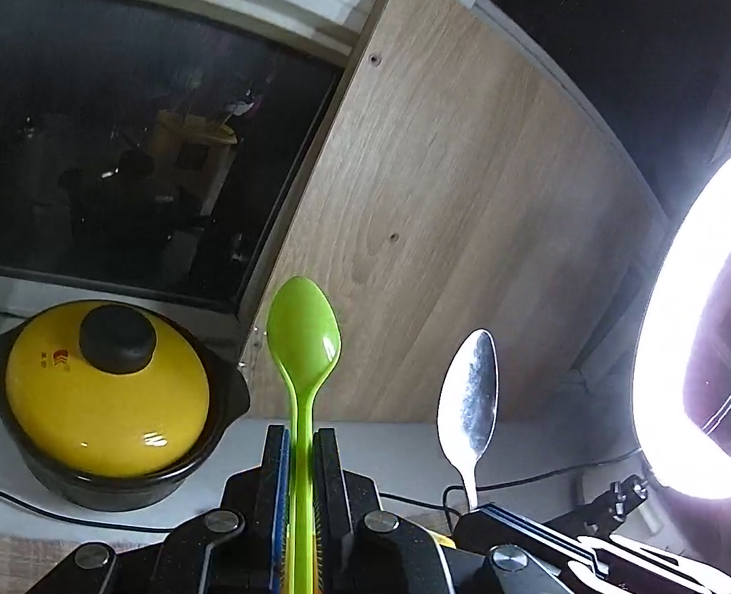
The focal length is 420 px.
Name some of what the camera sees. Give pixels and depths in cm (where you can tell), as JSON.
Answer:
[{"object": "bright ring light", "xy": [704, 326]}, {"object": "metal spoon", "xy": [468, 404], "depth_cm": 15.2}, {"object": "green plastic spoon", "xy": [304, 340], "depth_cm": 13.0}, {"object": "wooden board", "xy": [446, 211], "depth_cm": 35.9}, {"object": "yellow-lidded black pot", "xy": [110, 401], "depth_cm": 20.2}]

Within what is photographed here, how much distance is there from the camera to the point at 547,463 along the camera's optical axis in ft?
1.95

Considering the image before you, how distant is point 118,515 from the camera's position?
0.23m

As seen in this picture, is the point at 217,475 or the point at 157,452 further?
the point at 217,475

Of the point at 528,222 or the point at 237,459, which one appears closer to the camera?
the point at 237,459

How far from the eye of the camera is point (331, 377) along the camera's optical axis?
1.309ft

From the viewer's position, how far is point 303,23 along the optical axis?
0.879ft

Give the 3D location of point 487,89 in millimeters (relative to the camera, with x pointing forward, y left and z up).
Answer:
(316, -109, 176)

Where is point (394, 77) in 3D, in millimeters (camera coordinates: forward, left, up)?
(277, -26, 160)

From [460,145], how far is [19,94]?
1.237ft

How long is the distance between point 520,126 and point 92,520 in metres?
0.47

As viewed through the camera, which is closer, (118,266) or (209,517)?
(209,517)

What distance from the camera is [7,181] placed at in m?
0.27

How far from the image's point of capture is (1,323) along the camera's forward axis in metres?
0.28

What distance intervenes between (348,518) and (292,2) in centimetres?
30.7

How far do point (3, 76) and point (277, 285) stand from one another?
30.6 centimetres

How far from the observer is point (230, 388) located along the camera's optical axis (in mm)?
292

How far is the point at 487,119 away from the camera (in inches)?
13.01
